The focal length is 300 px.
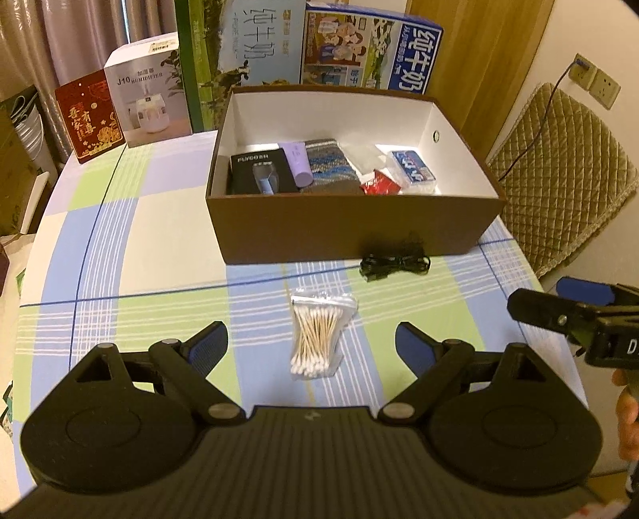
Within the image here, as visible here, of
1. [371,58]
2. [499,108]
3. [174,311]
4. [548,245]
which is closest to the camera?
[174,311]

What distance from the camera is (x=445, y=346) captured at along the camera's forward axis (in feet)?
0.320

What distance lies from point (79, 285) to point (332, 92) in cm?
47.0

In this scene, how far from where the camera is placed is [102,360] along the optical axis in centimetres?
7.4

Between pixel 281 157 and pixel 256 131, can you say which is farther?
pixel 256 131

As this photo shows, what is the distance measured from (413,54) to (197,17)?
1.342 feet

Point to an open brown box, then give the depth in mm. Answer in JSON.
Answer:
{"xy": [352, 236], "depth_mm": 331}

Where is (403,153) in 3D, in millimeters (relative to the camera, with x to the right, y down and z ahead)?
(154, -168, 463)

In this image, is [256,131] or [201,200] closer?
[201,200]

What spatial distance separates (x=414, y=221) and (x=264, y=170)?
0.207m

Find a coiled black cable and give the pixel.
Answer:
(393,264)

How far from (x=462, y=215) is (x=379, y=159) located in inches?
8.66

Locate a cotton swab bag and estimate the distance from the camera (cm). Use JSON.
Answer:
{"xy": [318, 337], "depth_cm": 29.9}

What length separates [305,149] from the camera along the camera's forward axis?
457mm

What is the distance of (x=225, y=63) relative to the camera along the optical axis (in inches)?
15.82

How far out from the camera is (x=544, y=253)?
68.2 centimetres

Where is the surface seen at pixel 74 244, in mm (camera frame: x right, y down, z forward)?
(-361, -13, 347)

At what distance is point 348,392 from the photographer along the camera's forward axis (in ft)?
0.934

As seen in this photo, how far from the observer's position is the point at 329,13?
39.4cm

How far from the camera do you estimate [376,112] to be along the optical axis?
0.452 meters
